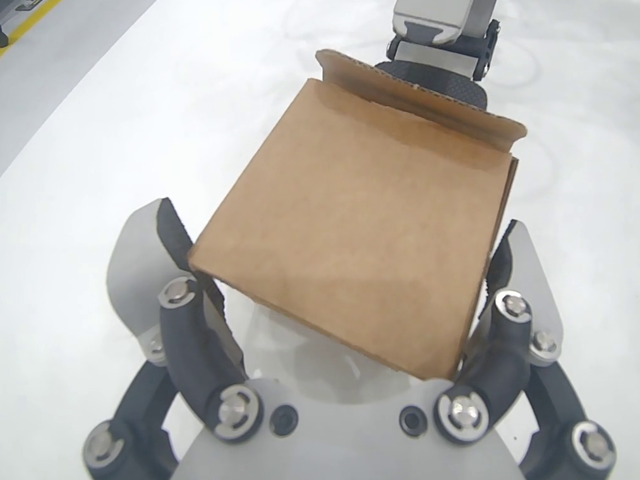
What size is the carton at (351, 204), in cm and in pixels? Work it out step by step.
Actual span ≈ 8.4 cm
Endpoints: (248, 164), (489, 258)
Span in pixels = √((489 − 248)² + (258 − 164)²) = 259 px
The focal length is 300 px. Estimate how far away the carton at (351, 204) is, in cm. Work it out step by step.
Depth = focal length × actual span ÷ span in pixels = 300 × 8.4 ÷ 259 = 9.7 cm
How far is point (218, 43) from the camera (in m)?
0.254
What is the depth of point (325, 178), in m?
0.100
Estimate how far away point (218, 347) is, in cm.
7.4
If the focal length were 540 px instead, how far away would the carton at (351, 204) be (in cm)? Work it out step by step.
Depth = focal length × actual span ÷ span in pixels = 540 × 8.4 ÷ 259 = 17.5 cm
